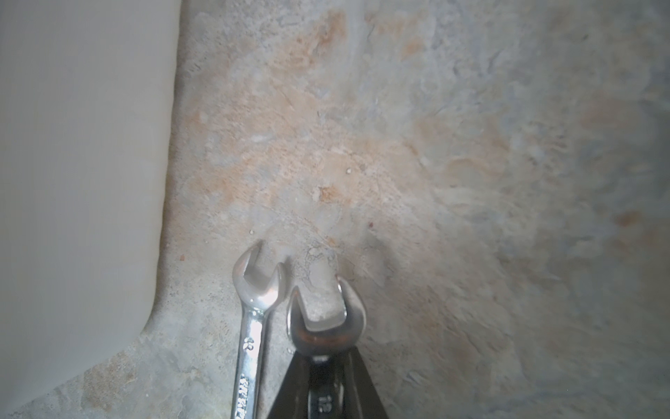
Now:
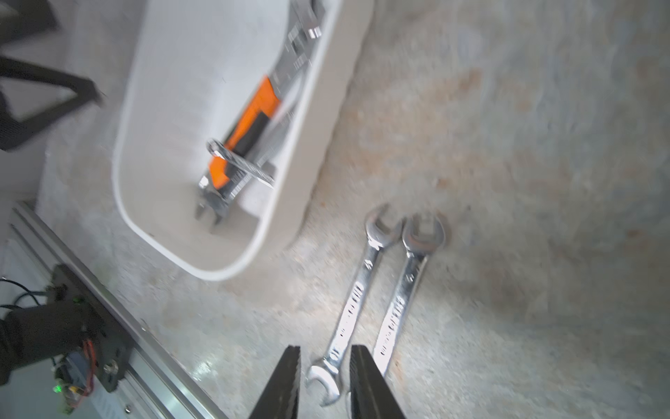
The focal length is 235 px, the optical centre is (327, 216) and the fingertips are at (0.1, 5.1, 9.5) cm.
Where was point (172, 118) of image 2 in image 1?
out of view
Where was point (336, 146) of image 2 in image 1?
[182, 169]
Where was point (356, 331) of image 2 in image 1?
out of view
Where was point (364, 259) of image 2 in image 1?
[244, 335]
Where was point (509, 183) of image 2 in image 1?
[419, 174]
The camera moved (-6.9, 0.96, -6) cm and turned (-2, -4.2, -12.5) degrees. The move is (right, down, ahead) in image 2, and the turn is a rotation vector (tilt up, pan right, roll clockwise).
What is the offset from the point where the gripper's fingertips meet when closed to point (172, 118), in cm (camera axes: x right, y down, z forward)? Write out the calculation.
Same point in image 1: out of view, so can't triangulate
Depth ≈ 21.8 cm
Right of the camera ≈ -14.5 cm
Down from the camera ≈ -8.5 cm
From the fingertips = (right, down, depth) - fingertips = (-14.5, -8.5, 21.8) - (0.1, 5.1, 9.5) = (-14.6, -13.6, 12.3) cm
Would the fingertips close on that exact spot? no
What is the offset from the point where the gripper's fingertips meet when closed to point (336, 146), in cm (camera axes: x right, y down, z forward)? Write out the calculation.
Same point in image 1: (182, 169)
Lens distortion: small
Corrected for the turn = (182, 169) rotated by (2, 4.2, 12.5) degrees = (217, 135)
Parallax in x = 217 - 336 = -119 px
Pixels from centre = 217 - 327 = -110 px
Depth = (focal length * move right - pixels from centre * move ahead) / parallax = (235 * (-6.9) - (-110) * (-6)) / (-119) = (-1621.5 - 660) / (-119) = -2281.5 / (-119) = 19.2 cm
Right of the camera ≈ 0.7 cm
Down from the camera ≈ -5.3 cm
From the fingertips = (right, down, depth) - fingertips = (0.7, -5.3, 19.2) - (0.1, 5.1, 9.5) = (0.6, -10.4, 9.7) cm
Would the fingertips close on that exact spot? no
